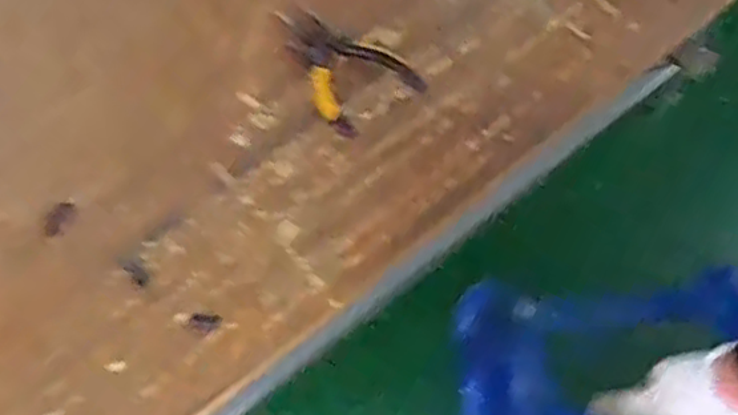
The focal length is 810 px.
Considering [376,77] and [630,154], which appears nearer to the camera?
[376,77]

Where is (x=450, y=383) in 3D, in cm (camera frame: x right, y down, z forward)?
(14.6, 31.6, 144.4)

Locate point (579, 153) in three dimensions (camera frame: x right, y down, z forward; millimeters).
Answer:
(300, -77, 1156)

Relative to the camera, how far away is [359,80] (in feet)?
2.429

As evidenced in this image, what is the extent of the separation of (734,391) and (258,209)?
41.9 centimetres

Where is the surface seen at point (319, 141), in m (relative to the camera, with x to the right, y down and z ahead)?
(-0.043, -0.058, 0.714)

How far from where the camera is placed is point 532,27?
76.6cm

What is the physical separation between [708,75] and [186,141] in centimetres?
58.6

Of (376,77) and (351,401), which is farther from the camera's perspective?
(351,401)

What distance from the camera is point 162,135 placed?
28.79 inches

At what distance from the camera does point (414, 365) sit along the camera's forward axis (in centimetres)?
148.1

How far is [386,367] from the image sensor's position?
1.482 meters

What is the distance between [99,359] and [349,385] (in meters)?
0.877

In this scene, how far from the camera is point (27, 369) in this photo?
0.638 m

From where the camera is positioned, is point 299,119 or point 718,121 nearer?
point 299,119

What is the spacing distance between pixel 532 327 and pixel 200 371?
1.648 ft

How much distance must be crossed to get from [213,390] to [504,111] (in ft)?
1.139

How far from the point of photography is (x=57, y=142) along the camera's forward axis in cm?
72.8

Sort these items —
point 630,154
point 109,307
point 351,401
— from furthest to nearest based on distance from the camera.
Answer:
point 351,401, point 630,154, point 109,307

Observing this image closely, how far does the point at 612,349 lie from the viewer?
100.2 centimetres

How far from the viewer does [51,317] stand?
0.660m

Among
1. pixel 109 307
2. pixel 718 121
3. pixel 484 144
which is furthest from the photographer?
pixel 718 121

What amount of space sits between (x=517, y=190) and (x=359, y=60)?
1.797 feet
